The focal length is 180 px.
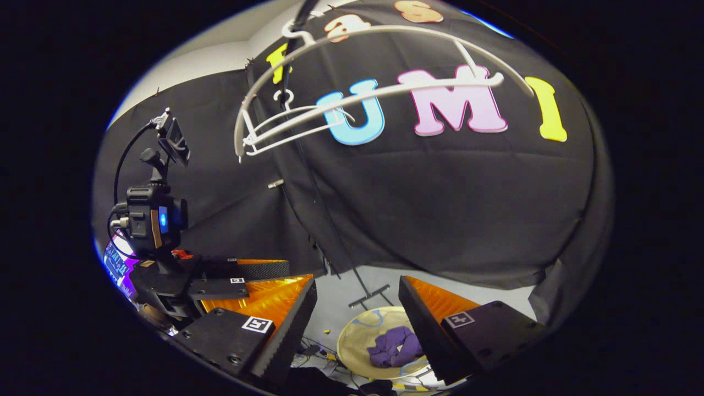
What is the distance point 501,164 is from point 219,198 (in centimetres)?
143.7

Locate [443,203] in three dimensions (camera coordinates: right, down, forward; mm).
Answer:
(364, 2, 649)

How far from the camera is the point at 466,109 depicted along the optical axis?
421mm

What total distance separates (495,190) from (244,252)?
1.474m

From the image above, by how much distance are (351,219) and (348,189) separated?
250 mm

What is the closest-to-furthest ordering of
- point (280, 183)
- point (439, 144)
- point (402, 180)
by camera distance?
point (439, 144) < point (402, 180) < point (280, 183)

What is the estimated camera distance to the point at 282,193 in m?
1.026

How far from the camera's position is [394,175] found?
708mm

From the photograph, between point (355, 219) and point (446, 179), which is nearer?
point (446, 179)

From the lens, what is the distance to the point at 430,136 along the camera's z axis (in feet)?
1.811

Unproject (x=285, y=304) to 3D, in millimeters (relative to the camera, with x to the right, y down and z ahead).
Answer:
(-44, 75, 90)

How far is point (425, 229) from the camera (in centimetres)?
74.8

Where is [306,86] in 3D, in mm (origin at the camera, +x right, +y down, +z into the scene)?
(-227, -630, 644)

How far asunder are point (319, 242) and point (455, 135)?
41.35 inches

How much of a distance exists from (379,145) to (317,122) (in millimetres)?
343

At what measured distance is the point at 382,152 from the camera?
0.681m

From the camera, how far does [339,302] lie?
0.849 metres

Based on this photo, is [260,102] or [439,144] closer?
[439,144]

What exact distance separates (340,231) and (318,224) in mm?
150

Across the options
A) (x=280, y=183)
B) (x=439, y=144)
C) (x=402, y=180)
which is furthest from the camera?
(x=280, y=183)

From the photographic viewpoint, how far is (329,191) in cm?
98.3

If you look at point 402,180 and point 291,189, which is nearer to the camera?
point 402,180

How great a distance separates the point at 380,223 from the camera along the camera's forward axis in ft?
2.833
